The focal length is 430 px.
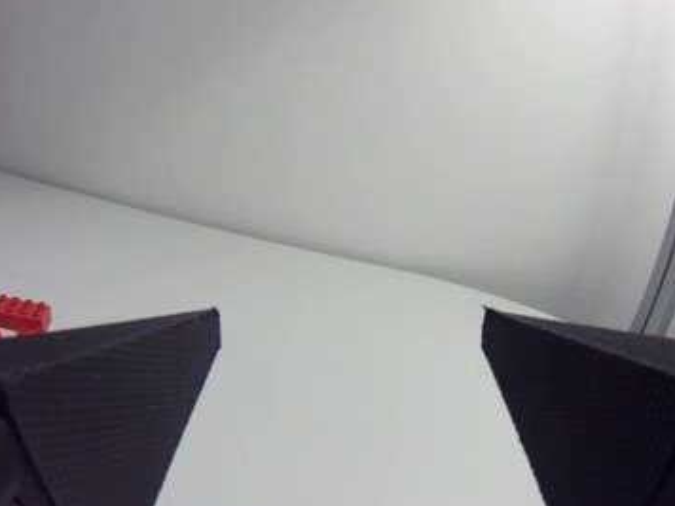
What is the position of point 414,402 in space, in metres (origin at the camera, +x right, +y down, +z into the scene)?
(0.074, 0.149, 0.406)

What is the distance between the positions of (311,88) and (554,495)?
73.9 cm

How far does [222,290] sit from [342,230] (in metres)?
0.309

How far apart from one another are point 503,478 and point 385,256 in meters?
0.541

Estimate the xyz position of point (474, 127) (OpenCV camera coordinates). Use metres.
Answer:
(0.248, -0.223, 0.729)

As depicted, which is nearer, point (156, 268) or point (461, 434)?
point (461, 434)

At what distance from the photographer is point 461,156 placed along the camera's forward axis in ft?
2.452

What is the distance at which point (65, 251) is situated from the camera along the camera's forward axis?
21.05 inches

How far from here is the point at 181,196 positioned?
2.618ft

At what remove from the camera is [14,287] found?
0.403 m

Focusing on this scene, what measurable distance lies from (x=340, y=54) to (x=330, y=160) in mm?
192

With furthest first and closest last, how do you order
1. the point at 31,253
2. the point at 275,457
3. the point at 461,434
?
1. the point at 31,253
2. the point at 461,434
3. the point at 275,457

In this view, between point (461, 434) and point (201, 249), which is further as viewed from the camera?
point (201, 249)

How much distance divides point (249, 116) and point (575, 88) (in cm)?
62.2

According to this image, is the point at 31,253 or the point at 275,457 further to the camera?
the point at 31,253

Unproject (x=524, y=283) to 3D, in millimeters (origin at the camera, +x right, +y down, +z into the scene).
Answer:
(377, 68, 820)

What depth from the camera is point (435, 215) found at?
2.574 ft

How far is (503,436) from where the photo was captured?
366 mm

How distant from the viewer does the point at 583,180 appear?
2.449ft

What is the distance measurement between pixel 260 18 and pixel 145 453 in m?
0.770

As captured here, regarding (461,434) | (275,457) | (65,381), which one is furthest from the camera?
(461,434)

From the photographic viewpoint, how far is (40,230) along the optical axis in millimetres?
572

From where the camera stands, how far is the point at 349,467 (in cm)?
30.6
